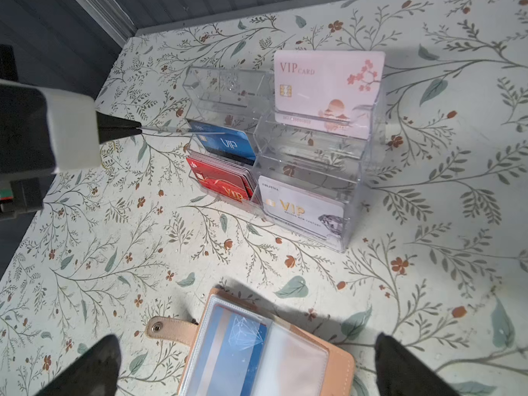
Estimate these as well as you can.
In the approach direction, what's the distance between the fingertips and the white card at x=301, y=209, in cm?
15.1 cm
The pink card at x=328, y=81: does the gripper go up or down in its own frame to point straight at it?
up
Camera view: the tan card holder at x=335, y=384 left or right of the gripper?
right
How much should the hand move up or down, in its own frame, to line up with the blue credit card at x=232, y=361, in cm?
down by 13.9 cm
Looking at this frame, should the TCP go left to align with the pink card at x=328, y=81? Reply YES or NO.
NO
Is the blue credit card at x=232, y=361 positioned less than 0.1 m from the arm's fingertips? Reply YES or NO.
NO
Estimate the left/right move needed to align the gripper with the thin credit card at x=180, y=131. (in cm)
left by 10.3 cm
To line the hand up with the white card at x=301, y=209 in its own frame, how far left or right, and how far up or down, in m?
right by 0.052 m; down by 0.027 m
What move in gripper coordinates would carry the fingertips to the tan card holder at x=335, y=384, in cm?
right by 6.7 cm; down by 11.2 cm; forward by 5.2 cm
